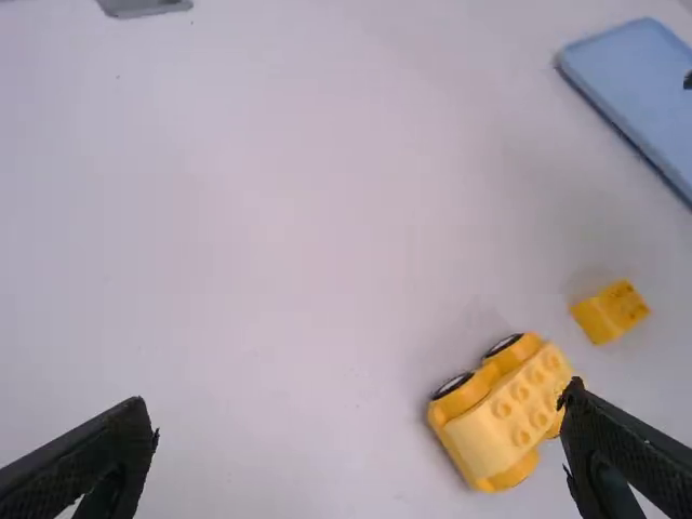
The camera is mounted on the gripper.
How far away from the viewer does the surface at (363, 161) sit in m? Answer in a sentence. The depth is 0.317 m.
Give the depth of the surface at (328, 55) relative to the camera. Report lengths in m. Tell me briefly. Maybe 0.358 m.
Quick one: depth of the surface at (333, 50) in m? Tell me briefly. 0.363 m, roughly.
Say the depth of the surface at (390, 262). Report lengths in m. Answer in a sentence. It's roughly 0.286 m from the lens.
